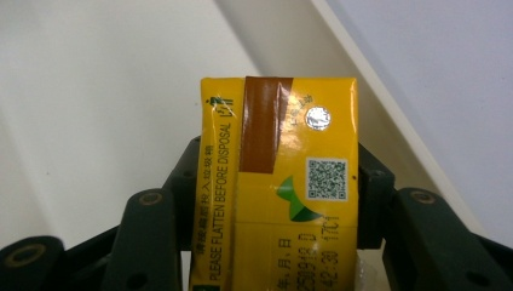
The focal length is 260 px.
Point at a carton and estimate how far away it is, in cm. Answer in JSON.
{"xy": [278, 182], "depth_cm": 7.3}
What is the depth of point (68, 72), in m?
0.19
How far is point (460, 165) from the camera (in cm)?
16.3
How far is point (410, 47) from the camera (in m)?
0.18
